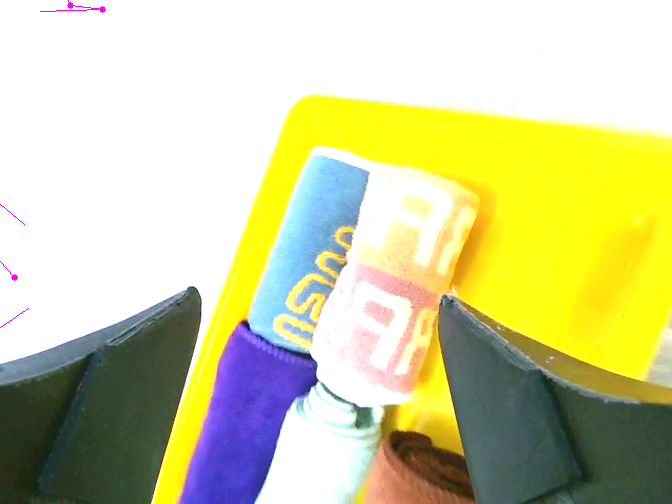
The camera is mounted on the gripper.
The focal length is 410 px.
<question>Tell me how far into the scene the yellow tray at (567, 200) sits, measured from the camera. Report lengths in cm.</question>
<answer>23.2</answer>
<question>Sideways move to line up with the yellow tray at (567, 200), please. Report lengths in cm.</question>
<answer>right 13.7</answer>
